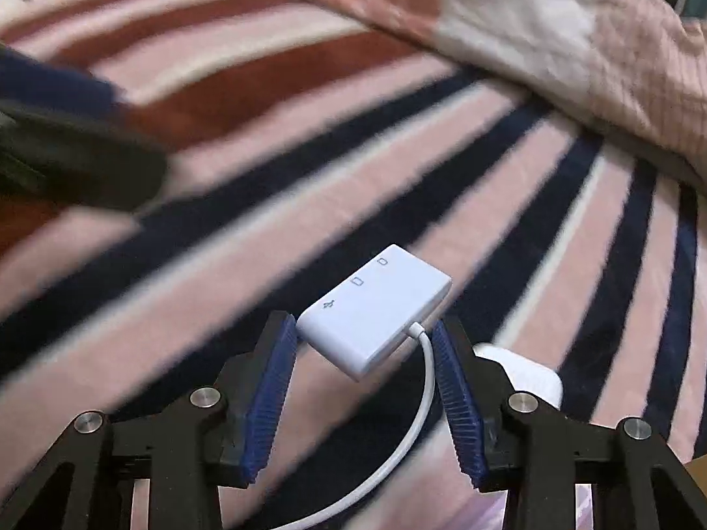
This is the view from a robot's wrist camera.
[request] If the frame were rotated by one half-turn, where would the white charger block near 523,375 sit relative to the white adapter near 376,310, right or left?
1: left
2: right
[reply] 1: left
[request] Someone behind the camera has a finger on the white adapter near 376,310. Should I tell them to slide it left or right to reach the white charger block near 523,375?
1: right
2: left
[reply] 1: right
